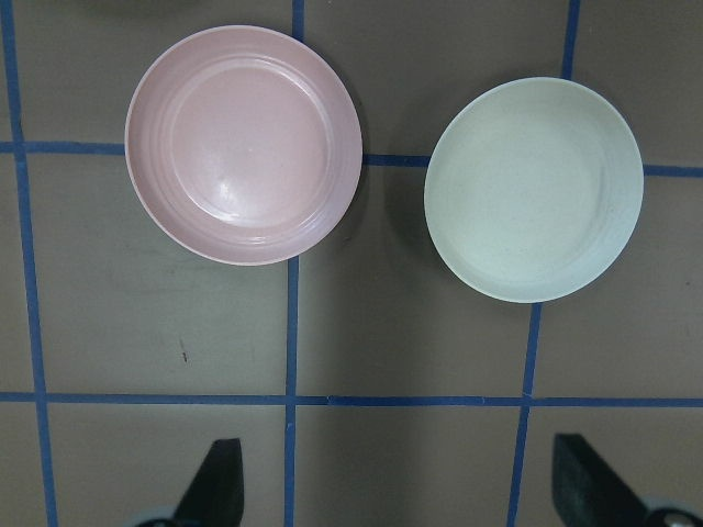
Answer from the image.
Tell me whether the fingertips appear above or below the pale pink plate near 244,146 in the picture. Below.
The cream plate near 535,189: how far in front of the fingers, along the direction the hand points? 330 mm.
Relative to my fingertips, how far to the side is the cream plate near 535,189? Right: 158 mm.
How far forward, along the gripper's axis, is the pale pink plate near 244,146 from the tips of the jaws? 315 mm.
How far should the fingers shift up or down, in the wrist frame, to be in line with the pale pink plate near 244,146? Up: 132 mm.
